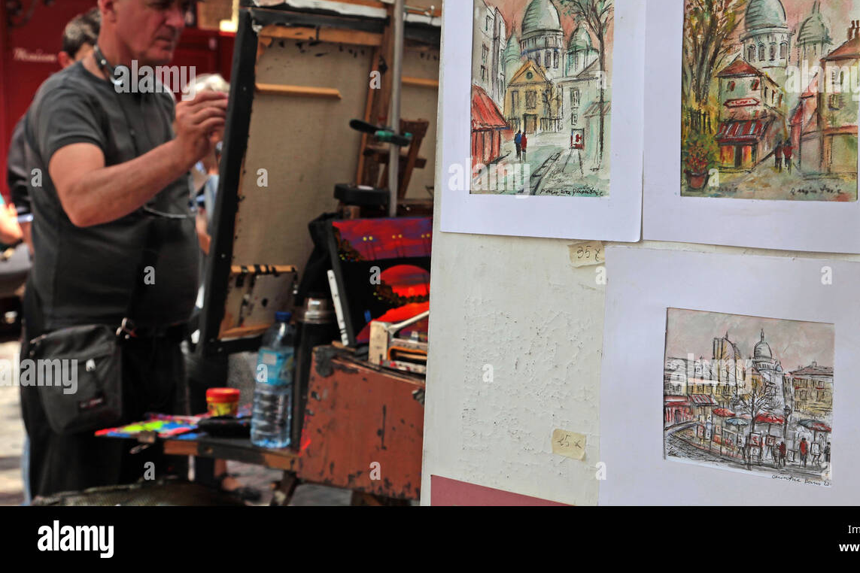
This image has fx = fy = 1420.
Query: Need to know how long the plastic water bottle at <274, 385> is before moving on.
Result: 0.26 metres
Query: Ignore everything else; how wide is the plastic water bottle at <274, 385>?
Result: 0.07 metres
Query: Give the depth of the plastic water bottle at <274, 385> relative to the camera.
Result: 2.68 metres
